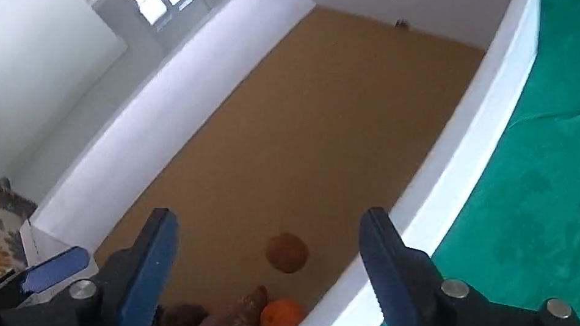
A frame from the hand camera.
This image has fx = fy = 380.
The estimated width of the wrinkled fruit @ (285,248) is 0.04 m.
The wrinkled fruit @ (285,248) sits 0.30 m from the camera.
